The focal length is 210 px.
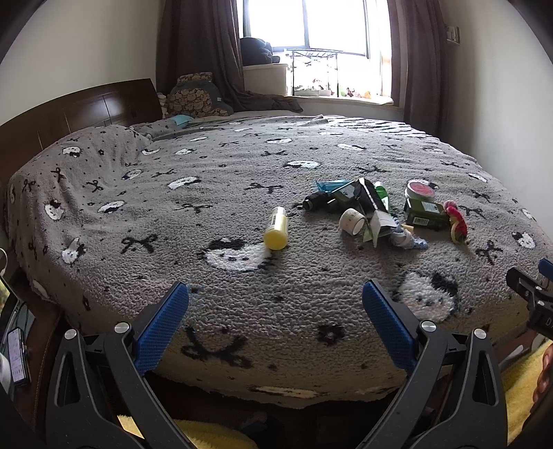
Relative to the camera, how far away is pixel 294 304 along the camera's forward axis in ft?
0.705

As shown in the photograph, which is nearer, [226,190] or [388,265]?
[388,265]

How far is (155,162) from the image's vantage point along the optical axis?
2.216 feet

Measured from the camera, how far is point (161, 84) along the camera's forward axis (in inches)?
53.49

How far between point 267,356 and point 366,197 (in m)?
0.251

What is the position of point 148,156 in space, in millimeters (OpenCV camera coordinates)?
(-542, -275, 749)

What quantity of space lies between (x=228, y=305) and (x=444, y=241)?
0.330 m

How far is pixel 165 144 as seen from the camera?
2.812 ft

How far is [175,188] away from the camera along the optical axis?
18.58 inches

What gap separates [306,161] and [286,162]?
52 mm

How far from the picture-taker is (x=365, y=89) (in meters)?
1.939

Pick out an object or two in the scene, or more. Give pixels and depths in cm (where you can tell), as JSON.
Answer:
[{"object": "phone", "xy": [16, 352]}, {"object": "dark carton", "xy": [371, 203], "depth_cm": 27.6}, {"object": "round tin", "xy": [420, 189], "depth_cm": 35.7}, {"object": "dark wooden headboard", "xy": [82, 107]}, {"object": "grey patterned bed", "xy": [194, 263], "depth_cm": 27.1}, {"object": "yellow bottle", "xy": [277, 228], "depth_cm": 27.1}]

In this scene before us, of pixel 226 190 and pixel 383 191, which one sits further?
pixel 226 190

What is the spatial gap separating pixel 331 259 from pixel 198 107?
5.470ft

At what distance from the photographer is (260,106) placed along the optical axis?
1517 millimetres

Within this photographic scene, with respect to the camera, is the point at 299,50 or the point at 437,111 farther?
the point at 299,50

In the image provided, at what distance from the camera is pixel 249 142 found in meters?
0.734

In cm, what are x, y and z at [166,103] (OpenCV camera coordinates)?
(-92.0, -98.9, 138.8)
